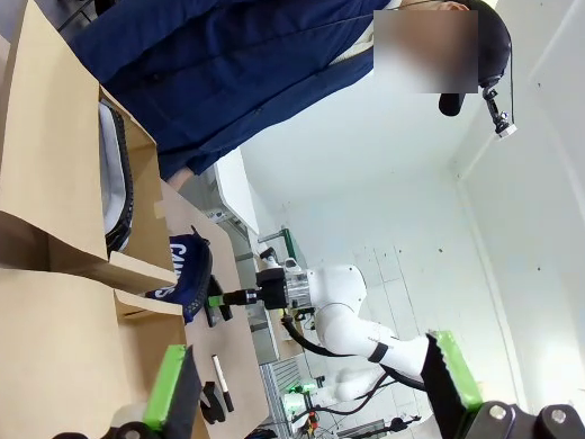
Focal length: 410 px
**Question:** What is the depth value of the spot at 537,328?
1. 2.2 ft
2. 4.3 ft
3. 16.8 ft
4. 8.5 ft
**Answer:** 4

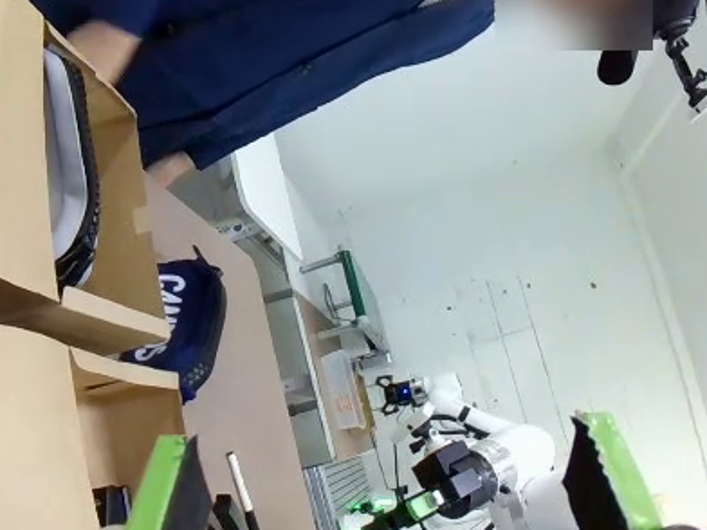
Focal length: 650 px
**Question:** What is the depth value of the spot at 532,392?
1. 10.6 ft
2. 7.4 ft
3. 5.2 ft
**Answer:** 1

